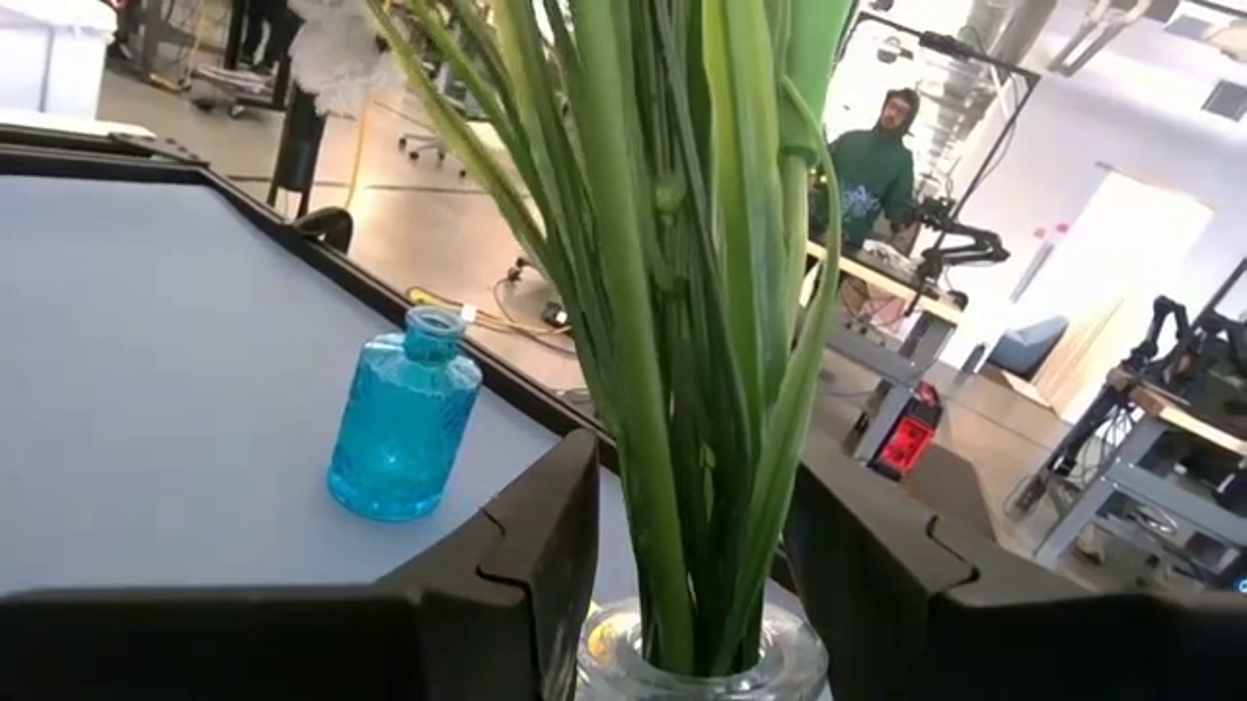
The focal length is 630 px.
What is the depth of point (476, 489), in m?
0.393
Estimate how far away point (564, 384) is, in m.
2.533
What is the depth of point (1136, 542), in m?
2.887
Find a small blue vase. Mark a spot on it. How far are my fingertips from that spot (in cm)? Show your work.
Where the fingertips would meet: pixel (694, 460), depth: about 10.9 cm
Small blue vase: pixel (404, 421), depth: about 31.6 cm
Forward = object depth - fingertip depth = 31.6 - 10.9 = 20.7 cm
Right of the fingertips: about -12.5 cm
Down from the fingertips: about 1.6 cm
Total distance = sqrt(forward^2 + right^2 + down^2) = sqrt(20.7^2 + (-12.5)^2 + 1.6^2) = 24.2 cm
